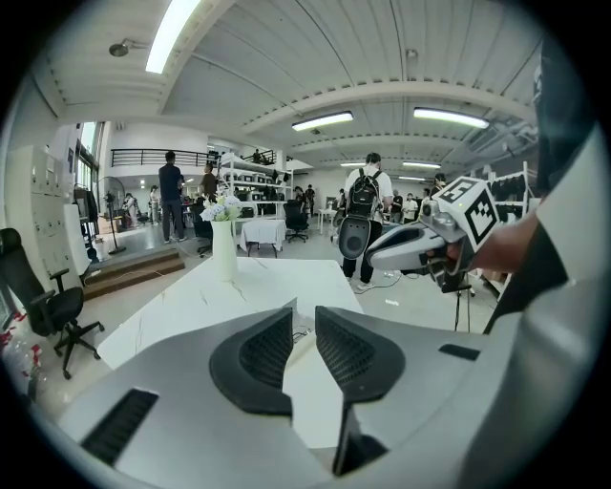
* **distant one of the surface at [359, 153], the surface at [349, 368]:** The surface at [359, 153].
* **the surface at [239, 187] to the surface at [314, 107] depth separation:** 136 centimeters.
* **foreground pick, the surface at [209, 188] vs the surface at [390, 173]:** The surface at [209, 188].
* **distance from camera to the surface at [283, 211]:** 443 centimeters.
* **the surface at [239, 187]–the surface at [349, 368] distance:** 385 centimeters.
